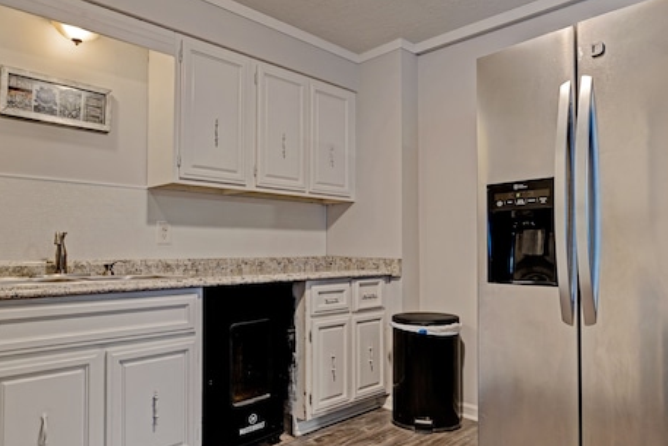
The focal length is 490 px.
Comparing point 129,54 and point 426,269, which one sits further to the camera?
point 426,269

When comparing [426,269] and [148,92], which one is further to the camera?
[426,269]

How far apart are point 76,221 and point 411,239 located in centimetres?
204

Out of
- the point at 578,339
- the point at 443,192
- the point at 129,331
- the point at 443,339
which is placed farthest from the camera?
the point at 443,192

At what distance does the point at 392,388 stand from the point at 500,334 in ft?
4.49

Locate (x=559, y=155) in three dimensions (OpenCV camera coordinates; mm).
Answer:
(774, -230, 1664)

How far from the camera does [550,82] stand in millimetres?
1761

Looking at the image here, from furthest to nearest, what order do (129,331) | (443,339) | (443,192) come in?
(443,192) → (443,339) → (129,331)

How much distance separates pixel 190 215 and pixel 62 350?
1.29 m

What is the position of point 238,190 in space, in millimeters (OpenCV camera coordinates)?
(-577, -194, 3004)

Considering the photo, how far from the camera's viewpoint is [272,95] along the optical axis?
10.3 ft

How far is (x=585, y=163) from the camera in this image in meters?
1.61

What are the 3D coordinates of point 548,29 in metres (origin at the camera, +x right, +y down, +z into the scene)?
(1.28, -1.14, 2.90)

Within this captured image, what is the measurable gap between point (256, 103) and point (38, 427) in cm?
203

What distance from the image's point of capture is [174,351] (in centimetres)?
219

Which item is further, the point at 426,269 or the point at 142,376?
the point at 426,269

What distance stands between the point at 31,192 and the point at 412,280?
2296mm

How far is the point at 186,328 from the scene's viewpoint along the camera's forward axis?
224 cm

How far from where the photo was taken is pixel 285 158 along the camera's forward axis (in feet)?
10.5

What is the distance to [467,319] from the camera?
125 inches

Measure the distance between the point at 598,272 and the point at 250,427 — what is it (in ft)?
5.96

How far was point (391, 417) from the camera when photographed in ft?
10.1

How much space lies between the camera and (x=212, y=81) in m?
2.84
